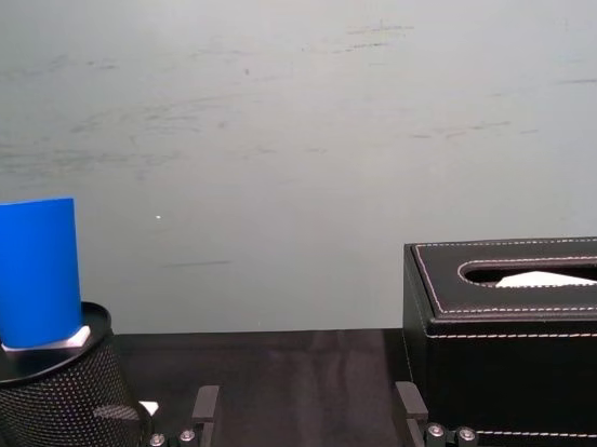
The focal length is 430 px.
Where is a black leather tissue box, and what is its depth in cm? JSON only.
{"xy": [517, 364], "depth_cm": 24.8}
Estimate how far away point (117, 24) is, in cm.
60.3
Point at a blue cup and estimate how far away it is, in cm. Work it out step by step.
Location: (20, 245)
Edge pixels: (11, 203), (25, 347)
Apparent size = sqrt((25 - 11)**2 + (347 - 203)**2) = 145 px
True size ~ 8.1 cm
Depth = focal length * true size / apparent size = 430 * 8.1 / 145 = 24.0 cm
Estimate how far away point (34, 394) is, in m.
0.229
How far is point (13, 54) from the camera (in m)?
0.634
